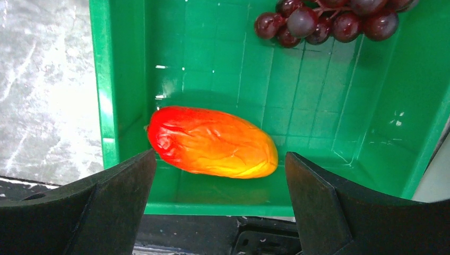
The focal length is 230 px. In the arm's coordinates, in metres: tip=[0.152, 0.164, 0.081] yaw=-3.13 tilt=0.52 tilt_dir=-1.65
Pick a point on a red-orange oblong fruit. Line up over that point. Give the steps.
Red-orange oblong fruit: pixel (204, 140)
Where the gripper would land: (219, 139)
Offset right in the picture ~ -0.011 m
Offset up in the picture ~ 0.000 m
Picture right, in the arm's axes = (cos(yaw), sin(yaw)) = (cos(-3.13), sin(-3.13)) = (-1.000, -0.012)
Picture up, in the arm's axes = (-sin(yaw), cos(yaw)) = (0.012, -1.000)
Move = offset right * picture right + offset up * picture up = -0.011 * (-1.000, -0.012) + 0.000 * (0.012, -1.000) = (0.011, 0.000) m
Goal = tip + move = (0.152, 0.164) + (0.011, 0.000) = (0.163, 0.164) m
Distance to move = sqrt(0.011**2 + 0.000**2) = 0.011 m
Lined up to begin with (within 0.02 m)? 0.011 < 0.02, so yes
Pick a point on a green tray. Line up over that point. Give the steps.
Green tray: pixel (346, 100)
Where the gripper would land: (219, 139)
Offset right in the picture ~ 0.122 m
Offset up in the picture ~ 0.017 m
Picture right, in the arm's axes = (cos(yaw), sin(yaw)) = (cos(-3.13), sin(-3.13)) = (-1.000, -0.012)
Picture up, in the arm's axes = (-sin(yaw), cos(yaw)) = (0.012, -1.000)
Move = offset right * picture right + offset up * picture up = 0.122 * (-1.000, -0.012) + 0.017 * (0.012, -1.000) = (-0.122, -0.018) m
Goal = tip + move = (0.152, 0.164) + (-0.122, -0.018) = (0.030, 0.146) m
Distance to move = sqrt((-0.122)**2 + (-0.018)**2) = 0.123 m
Lined up to begin with (within 0.02 m)? 0.123 >= 0.02, so no
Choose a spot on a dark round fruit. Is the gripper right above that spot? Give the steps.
Dark round fruit: pixel (380, 25)
Where the gripper would land: (219, 139)
Offset right in the picture ~ 0.106 m
Offset up in the picture ~ 0.080 m
Picture right, in the arm's axes = (cos(yaw), sin(yaw)) = (cos(-3.13), sin(-3.13)) = (-1.000, -0.012)
Picture up, in the arm's axes = (-sin(yaw), cos(yaw)) = (0.012, -1.000)
Move = offset right * picture right + offset up * picture up = 0.106 * (-1.000, -0.012) + 0.080 * (0.012, -1.000) = (-0.105, -0.081) m
Goal = tip + move = (0.152, 0.164) + (-0.105, -0.081) = (0.047, 0.083) m
Distance to move = sqrt((-0.105)**2 + (-0.081)**2) = 0.133 m
Lined up (within 0.02 m)? 0.133 >= 0.02, so no
